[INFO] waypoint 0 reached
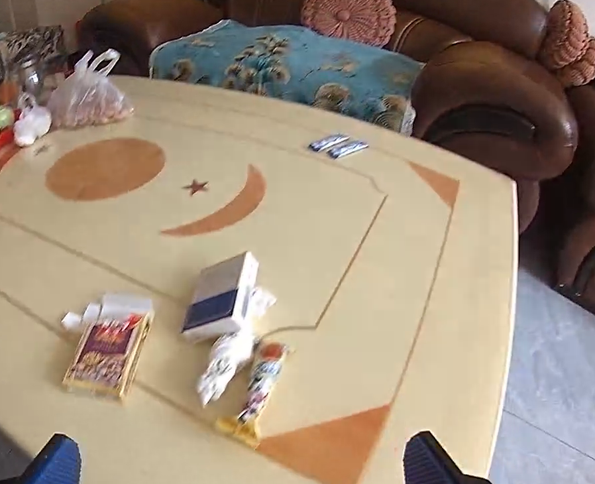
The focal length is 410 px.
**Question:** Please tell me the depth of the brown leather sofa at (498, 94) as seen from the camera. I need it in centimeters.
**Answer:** 96.3 cm

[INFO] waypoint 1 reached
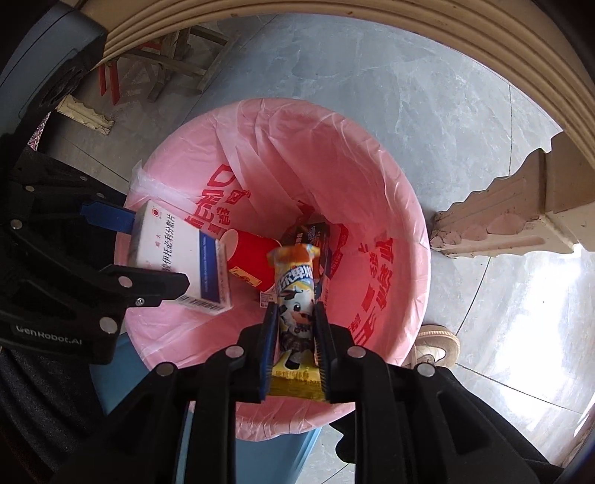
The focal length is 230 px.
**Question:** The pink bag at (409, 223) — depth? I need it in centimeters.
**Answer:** 12.0 cm

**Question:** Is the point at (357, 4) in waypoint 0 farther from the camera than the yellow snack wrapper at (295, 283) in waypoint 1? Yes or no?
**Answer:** yes

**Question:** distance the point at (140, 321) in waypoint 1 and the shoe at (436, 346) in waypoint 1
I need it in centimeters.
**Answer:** 39.9 cm

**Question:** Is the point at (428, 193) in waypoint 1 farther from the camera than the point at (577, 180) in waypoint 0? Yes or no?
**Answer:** no

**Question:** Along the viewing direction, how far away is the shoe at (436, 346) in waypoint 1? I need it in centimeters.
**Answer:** 29.2 cm

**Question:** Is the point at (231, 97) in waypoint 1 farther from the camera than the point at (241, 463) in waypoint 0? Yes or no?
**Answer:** yes

